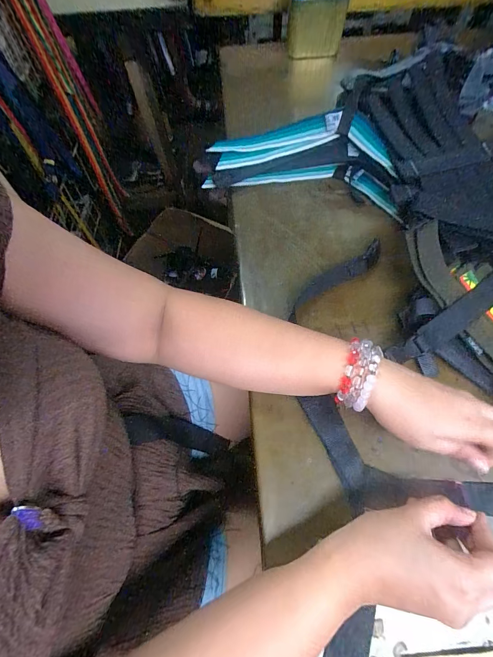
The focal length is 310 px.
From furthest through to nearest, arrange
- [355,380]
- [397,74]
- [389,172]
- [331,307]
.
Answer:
[397,74], [389,172], [331,307], [355,380]

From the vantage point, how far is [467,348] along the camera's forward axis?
1.018 ft

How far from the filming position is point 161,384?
437 millimetres

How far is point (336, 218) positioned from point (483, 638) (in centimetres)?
43.7

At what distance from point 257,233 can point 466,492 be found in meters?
0.363

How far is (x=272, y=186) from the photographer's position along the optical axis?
0.454 m

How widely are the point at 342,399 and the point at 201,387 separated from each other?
0.246 metres

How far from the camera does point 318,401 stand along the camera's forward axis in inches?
12.12

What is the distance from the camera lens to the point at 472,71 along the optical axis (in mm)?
472

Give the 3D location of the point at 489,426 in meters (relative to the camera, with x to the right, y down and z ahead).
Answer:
(0.190, 0.077, 0.240)

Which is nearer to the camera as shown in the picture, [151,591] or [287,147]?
[151,591]

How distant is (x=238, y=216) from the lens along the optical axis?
0.424 metres

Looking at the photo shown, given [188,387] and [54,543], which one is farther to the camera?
[188,387]

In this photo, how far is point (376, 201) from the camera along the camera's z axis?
1.393 feet

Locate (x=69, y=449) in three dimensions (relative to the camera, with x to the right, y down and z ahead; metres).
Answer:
(-0.110, 0.075, 0.189)

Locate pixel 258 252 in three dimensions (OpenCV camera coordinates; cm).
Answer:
(1.7, -10.2, 41.0)

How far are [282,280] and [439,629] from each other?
0.348 meters

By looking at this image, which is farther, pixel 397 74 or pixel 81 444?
pixel 397 74

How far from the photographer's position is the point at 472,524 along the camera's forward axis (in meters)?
0.233

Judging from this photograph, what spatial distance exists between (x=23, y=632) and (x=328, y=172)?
1.759ft

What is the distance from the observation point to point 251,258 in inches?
16.05

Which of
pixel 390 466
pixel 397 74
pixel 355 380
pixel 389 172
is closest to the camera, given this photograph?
pixel 355 380

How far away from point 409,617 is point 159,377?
0.357 m
